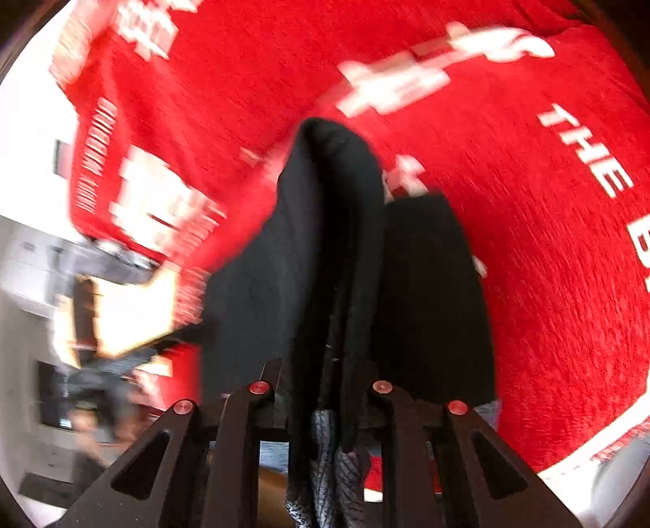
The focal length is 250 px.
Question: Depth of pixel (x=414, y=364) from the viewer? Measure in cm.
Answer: 13 cm

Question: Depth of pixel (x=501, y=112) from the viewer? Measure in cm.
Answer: 15 cm

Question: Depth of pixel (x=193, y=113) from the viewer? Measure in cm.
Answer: 35 cm

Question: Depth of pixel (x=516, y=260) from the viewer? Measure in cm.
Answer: 13 cm

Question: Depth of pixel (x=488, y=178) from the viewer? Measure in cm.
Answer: 15 cm

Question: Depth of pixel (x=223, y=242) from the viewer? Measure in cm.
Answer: 50 cm

